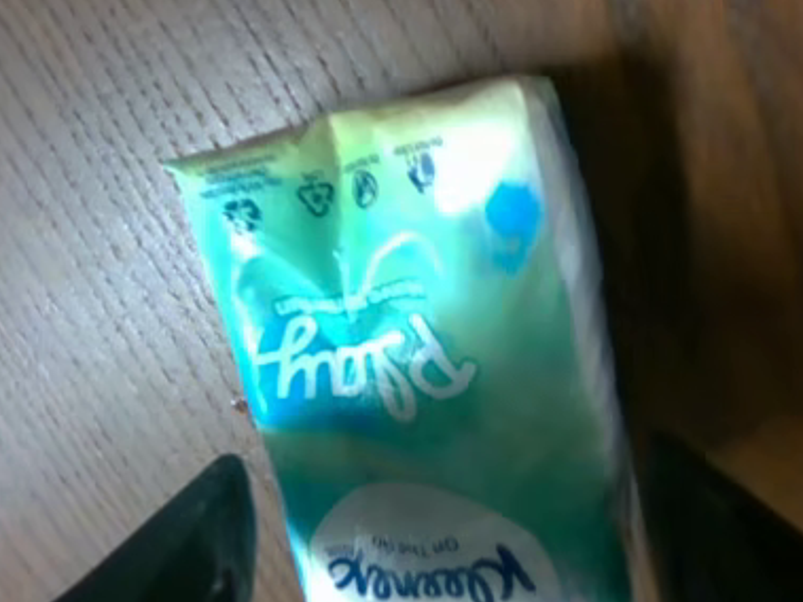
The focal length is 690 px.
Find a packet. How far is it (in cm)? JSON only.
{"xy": [388, 221], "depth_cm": 8.0}
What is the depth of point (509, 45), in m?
0.103
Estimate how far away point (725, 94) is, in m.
0.097
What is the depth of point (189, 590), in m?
0.074
